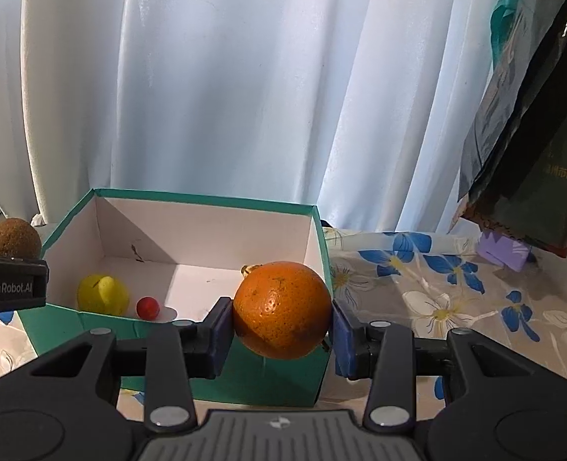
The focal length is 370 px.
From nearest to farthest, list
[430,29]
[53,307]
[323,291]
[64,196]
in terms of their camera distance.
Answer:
[323,291] → [53,307] → [430,29] → [64,196]

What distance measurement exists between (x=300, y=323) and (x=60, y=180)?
552 mm

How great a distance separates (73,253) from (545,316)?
0.665 metres

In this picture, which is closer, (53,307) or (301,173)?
(53,307)

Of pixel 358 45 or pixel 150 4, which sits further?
pixel 358 45

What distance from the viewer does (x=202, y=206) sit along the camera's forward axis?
44.5 cm

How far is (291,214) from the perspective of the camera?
45.2 centimetres

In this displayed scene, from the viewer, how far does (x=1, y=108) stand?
1.470 ft

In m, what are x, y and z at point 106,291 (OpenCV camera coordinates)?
(-0.184, 0.064, 0.356)

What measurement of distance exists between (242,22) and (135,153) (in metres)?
0.251

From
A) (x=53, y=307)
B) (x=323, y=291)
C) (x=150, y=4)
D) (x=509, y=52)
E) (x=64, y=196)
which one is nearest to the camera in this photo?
(x=323, y=291)

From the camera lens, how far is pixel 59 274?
0.355 meters

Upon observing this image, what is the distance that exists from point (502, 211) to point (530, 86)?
17.5cm

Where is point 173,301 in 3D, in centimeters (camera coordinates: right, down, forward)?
(-13.3, 8.7, 43.4)

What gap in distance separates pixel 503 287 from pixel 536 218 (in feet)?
0.637

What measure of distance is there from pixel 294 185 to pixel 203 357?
1.763 feet

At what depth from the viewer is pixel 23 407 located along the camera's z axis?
0.050m

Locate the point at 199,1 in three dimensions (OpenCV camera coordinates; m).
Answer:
(-0.112, -0.307, 0.425)

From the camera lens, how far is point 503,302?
0.475m

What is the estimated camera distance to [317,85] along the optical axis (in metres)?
0.516

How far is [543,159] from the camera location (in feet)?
1.111

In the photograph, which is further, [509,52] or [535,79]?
[509,52]

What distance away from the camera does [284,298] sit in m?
0.123
